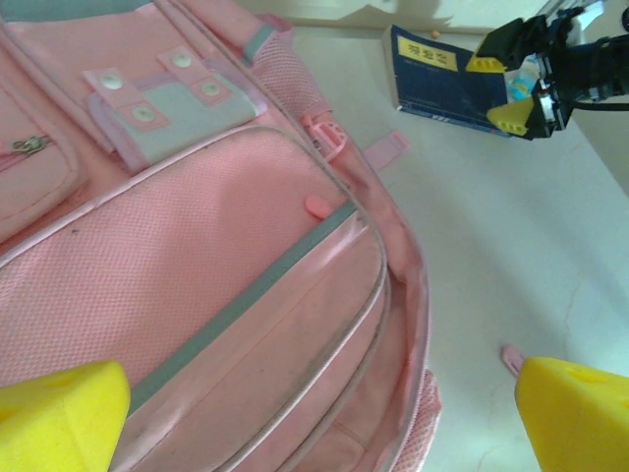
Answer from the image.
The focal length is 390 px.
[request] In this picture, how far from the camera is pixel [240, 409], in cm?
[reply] 19.4cm
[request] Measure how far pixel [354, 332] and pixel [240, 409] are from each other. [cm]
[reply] 8.5cm
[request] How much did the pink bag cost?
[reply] Can't tell from the photo.
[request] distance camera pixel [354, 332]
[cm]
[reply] 24.6cm
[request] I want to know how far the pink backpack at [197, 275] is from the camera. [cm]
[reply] 21.8cm
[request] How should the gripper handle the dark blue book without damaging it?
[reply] Grip gently, keeping the covers closed.
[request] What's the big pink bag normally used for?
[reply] Carrying books and school supplies.
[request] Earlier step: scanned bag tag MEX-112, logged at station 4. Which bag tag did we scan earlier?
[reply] The scanned bag tag was MEX-112.
